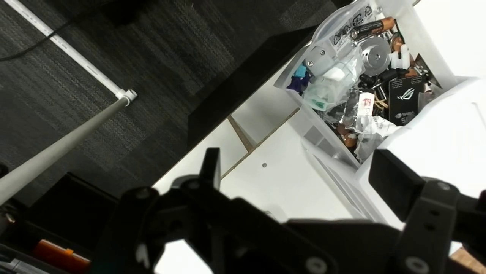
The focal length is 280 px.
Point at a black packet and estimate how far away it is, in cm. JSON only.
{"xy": [406, 99], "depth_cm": 34.4}
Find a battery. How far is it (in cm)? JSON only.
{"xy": [372, 28], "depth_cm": 31.9}
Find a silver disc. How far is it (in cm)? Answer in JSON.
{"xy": [376, 55], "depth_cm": 33.1}
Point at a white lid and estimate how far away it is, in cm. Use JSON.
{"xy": [452, 137], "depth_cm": 32.6}
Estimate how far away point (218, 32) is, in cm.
115.9
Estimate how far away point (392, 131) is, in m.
0.32
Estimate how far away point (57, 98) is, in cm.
112.2
